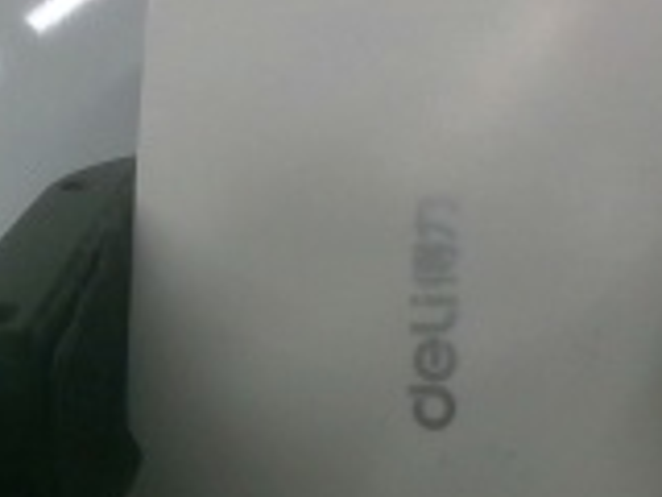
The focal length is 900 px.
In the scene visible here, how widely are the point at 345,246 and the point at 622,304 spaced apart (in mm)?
29

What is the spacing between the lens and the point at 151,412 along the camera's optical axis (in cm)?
9.0

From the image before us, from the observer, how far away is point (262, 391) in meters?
0.089

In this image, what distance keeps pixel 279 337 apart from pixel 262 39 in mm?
30

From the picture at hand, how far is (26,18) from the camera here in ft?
0.495

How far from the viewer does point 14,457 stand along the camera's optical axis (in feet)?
0.236

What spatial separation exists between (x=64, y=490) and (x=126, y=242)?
25mm

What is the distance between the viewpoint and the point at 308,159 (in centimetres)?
9.0

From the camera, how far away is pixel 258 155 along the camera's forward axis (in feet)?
0.295

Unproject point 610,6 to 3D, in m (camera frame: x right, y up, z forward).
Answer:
(0.029, 0.025, 0.092)

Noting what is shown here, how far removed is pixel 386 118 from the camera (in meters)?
0.090

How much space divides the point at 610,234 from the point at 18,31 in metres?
0.107

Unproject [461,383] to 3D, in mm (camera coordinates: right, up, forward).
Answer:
(13, -13, 89)

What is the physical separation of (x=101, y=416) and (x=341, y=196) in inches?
1.20

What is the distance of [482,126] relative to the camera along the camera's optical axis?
0.091m

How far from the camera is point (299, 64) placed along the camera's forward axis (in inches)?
3.56

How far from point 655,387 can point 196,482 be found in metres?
0.046

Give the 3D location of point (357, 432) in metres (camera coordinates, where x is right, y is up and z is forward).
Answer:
(0.003, -0.018, 0.089)
